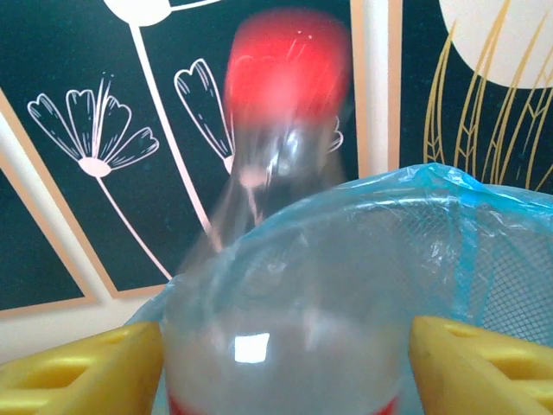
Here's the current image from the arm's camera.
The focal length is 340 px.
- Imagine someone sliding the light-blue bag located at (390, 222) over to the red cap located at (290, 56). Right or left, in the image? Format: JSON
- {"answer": "left"}
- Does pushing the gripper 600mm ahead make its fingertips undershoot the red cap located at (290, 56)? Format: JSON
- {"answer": false}
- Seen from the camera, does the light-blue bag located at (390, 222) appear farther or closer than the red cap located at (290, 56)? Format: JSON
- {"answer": "closer"}
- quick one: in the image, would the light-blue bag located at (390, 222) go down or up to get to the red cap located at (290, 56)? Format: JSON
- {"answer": "up"}
